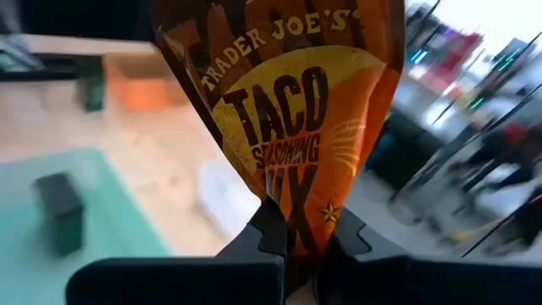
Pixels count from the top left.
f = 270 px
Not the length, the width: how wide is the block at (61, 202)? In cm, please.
3.9

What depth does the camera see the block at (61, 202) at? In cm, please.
27.9

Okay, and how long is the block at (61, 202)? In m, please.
0.091

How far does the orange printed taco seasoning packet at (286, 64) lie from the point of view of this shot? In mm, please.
81

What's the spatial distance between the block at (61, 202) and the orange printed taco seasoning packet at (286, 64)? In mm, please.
307

